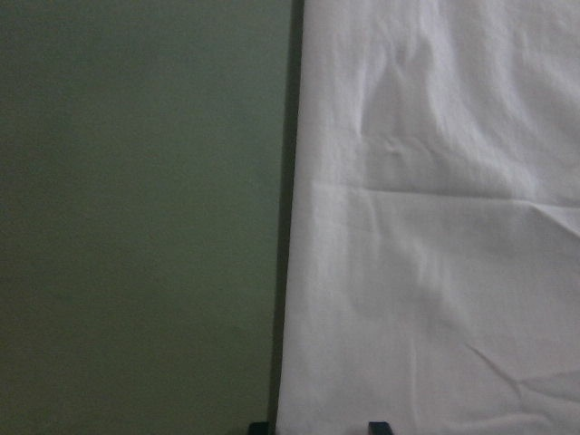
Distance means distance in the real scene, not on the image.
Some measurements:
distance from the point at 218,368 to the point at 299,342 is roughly 32 millimetres
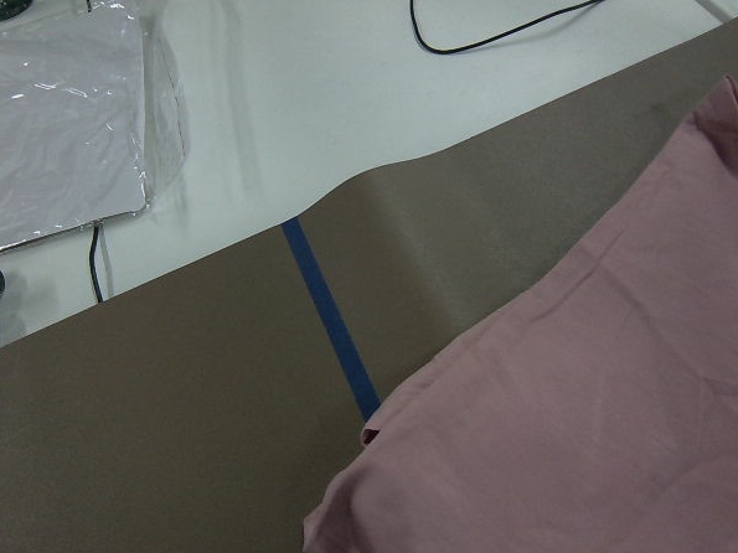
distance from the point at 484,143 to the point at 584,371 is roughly 144 millimetres
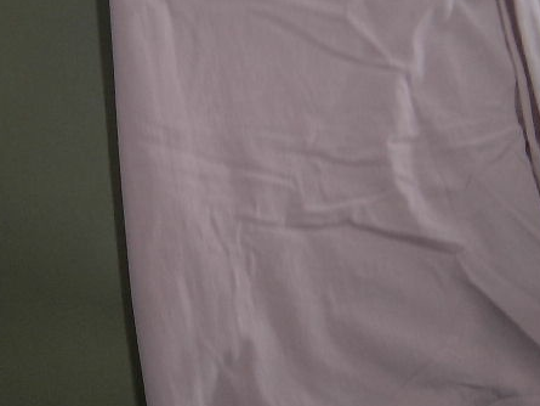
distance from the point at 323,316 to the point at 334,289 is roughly 15 millimetres
